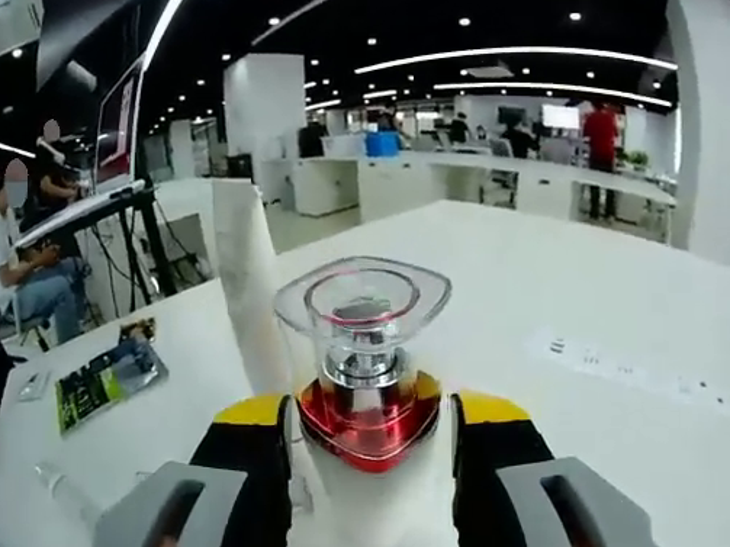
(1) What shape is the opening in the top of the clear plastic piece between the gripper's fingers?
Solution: The opening is round.
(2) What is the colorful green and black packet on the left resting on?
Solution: It is resting on the white table.
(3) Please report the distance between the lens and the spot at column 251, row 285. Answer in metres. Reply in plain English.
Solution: The spot at column 251, row 285 sits about 0.12 metres away.
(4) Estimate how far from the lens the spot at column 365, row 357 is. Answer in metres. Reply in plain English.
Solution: Close to 0.08 metres.
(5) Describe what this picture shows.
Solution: A gripper with black and yellow fingertips is at a shiny red object with a clear flared top over a white table, in a busy open office with people and desks in the background.
